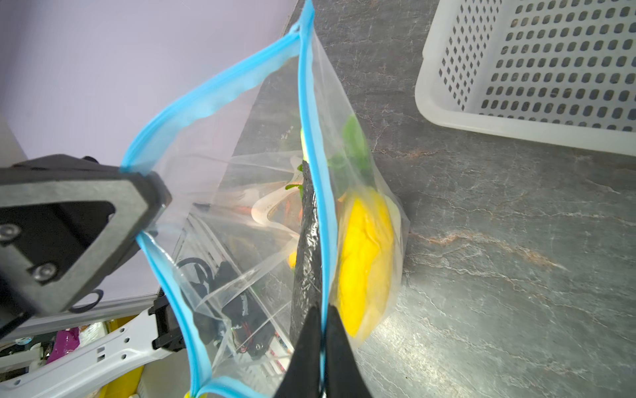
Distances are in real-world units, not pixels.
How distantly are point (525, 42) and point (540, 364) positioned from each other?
0.320m

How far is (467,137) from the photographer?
28.1 cm

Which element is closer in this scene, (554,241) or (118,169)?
(118,169)

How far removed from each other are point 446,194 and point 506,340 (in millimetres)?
154

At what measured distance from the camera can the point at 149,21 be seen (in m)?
0.420

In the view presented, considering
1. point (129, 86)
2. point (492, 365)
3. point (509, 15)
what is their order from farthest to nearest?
point (129, 86) > point (509, 15) > point (492, 365)

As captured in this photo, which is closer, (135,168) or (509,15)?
(135,168)

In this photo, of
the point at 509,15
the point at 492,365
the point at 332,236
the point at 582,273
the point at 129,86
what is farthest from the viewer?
the point at 129,86

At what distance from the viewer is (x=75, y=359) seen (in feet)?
0.995

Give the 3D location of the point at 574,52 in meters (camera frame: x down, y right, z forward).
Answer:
(-0.135, 0.263, 0.231)

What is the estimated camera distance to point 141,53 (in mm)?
431

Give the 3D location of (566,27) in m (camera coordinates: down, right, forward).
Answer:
(-0.165, 0.263, 0.239)

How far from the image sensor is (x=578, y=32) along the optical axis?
0.774 feet

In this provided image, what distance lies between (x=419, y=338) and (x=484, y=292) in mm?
91

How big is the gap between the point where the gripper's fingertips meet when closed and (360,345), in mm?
267

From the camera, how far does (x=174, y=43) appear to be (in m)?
0.457

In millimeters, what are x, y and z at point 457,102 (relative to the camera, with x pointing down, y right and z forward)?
(-95, 156, 257)

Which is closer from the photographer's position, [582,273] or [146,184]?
[146,184]

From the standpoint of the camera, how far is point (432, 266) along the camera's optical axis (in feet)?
0.914

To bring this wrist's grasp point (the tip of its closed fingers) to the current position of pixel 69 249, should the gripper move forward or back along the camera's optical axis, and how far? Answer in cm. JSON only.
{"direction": "forward", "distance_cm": 1.8}

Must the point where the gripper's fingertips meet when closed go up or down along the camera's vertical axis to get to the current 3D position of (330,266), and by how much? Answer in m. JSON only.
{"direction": "up", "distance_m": 0.023}

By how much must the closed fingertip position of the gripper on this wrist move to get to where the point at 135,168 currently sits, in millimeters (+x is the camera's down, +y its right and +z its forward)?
(-60, -81, 4)

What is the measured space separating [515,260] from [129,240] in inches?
12.88

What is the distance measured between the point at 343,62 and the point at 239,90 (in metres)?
0.365

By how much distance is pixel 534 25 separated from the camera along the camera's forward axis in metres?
0.255

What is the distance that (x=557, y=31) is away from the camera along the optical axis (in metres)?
0.242

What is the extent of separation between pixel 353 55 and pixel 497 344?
0.435 metres
